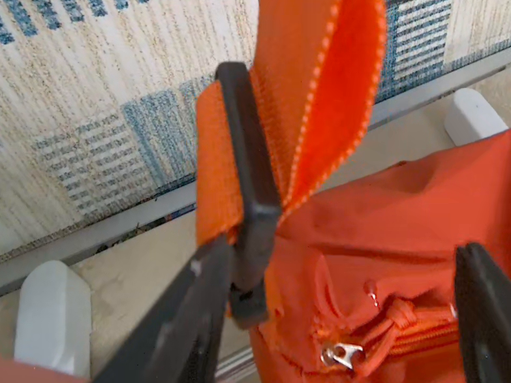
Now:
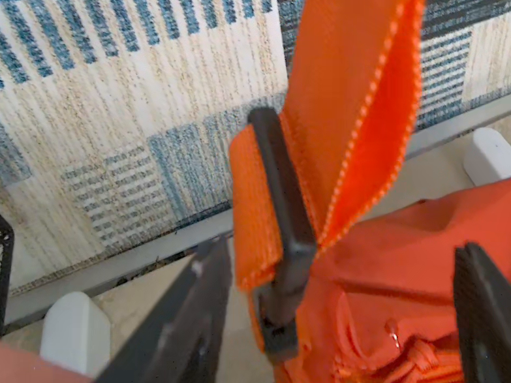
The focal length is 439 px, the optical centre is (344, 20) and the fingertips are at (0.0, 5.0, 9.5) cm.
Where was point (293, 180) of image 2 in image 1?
[260, 140]
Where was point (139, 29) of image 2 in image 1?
out of view
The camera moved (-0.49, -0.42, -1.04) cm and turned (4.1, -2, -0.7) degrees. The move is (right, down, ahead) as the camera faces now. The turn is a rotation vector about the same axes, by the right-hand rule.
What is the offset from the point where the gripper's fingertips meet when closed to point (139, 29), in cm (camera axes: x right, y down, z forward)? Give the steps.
Same point in image 1: out of view, so can't triangulate
Depth ≈ 30.8 cm
Right of the camera = (x - centre x) × depth / focal length = (139 - 344) × 30.8 / 439 = -14.4 cm
Down from the camera = (y - centre y) × depth / focal length = (29 - 20) × 30.8 / 439 = 0.6 cm
From the fingertips = (right, down, depth) - fingertips = (-14.4, 0.6, 30.8) - (0.0, 5.0, 9.5) = (-14.4, -4.4, 21.3) cm
If I closed now, would that point be between the fingertips? no
